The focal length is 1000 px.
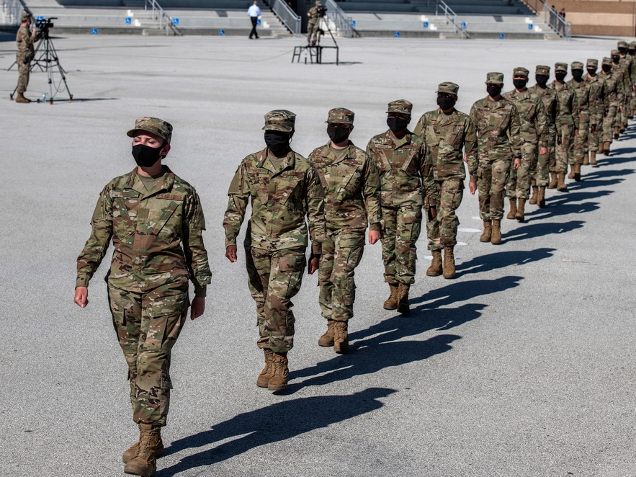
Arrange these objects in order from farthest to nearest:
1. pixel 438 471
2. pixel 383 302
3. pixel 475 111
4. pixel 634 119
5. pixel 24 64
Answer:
pixel 634 119, pixel 24 64, pixel 475 111, pixel 383 302, pixel 438 471

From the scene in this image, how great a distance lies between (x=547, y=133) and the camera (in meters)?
15.9

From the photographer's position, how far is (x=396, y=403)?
7410 millimetres

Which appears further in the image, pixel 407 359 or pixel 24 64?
pixel 24 64

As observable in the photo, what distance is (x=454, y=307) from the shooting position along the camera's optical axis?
33.4 feet

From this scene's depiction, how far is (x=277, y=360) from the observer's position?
750cm

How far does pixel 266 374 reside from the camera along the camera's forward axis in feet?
24.9

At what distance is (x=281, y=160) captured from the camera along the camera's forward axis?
7.53 m

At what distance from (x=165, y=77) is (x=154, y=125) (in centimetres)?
2722

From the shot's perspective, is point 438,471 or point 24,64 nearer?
point 438,471

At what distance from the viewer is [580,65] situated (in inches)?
744

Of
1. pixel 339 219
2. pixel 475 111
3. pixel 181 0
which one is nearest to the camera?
pixel 339 219

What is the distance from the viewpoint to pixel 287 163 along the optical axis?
296 inches

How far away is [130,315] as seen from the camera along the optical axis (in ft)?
20.0

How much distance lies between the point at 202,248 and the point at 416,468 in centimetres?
191

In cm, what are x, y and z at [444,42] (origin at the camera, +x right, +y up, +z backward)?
(674, 1046, -5351)

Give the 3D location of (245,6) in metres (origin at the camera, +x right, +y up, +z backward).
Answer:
(-4.05, 12.94, -55.79)

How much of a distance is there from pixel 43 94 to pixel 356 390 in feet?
71.5

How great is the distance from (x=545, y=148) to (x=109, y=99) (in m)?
15.2

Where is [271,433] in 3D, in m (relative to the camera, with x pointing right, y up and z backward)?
(-0.32, -1.31, -6.75)

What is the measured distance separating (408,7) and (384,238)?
53.4 meters

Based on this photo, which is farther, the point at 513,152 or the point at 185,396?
the point at 513,152

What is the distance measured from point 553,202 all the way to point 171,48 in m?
29.3
